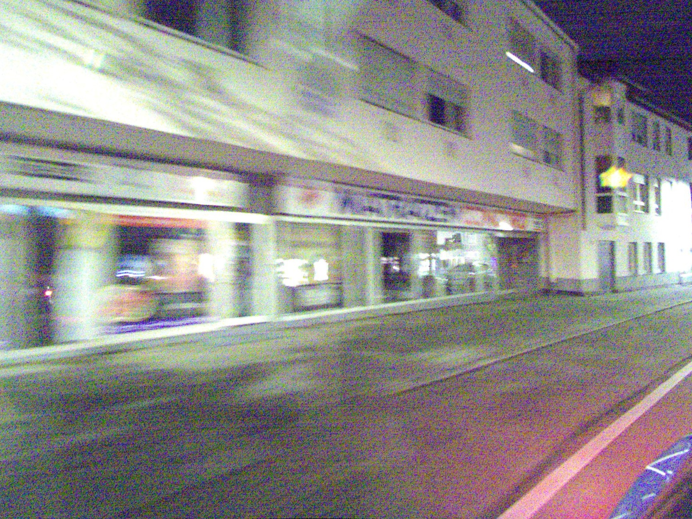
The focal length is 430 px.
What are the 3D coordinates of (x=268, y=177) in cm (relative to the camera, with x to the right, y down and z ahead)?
(-159, -162, 867)

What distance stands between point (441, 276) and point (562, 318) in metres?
3.63

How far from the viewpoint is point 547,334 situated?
8550 mm

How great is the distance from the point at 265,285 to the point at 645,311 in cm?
1051

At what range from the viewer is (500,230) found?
1599 centimetres

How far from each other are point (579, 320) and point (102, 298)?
10064 mm

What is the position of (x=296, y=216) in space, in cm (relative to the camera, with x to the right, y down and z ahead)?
(-108, -89, 916)

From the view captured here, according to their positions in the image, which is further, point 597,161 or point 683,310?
point 597,161

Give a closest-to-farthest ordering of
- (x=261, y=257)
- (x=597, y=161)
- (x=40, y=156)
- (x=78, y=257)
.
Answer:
1. (x=40, y=156)
2. (x=78, y=257)
3. (x=261, y=257)
4. (x=597, y=161)

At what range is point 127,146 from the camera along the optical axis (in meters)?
6.43

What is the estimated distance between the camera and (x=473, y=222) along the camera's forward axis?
1427 centimetres

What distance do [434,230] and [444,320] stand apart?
13.2ft

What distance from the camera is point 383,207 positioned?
11040 millimetres

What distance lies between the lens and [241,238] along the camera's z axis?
8.19 meters

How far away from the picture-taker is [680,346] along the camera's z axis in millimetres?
7853

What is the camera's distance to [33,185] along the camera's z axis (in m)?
5.66

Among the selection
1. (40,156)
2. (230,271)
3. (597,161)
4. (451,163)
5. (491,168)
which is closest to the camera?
(40,156)

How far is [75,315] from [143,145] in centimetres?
269

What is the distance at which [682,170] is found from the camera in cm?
2526

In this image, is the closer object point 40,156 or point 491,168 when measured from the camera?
point 40,156

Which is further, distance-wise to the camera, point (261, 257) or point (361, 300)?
point (361, 300)

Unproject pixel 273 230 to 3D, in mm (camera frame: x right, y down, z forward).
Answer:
(-1507, -567, 8707)

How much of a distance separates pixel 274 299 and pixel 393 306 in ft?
12.9
